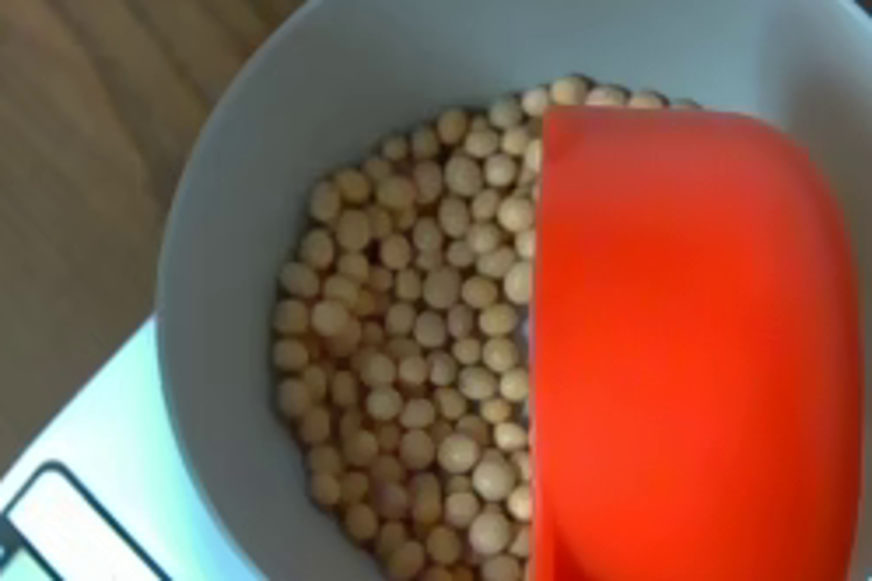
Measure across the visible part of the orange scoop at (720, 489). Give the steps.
True size: about 2.9 cm
Edge pixels: (532, 487), (858, 491)
Apparent size = sqrt((858 - 532)^2 + (491 - 487)^2) = 326 px
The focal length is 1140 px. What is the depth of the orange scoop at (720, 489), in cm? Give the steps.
Depth = focal length * true size / apparent size = 1140 * 2.9 / 326 = 10.1 cm
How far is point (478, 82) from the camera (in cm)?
20.0
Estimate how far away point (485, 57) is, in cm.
19.5
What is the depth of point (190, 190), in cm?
17.2
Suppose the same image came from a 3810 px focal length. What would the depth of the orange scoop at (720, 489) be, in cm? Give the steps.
Depth = focal length * true size / apparent size = 3810 * 2.9 / 326 = 33.9 cm
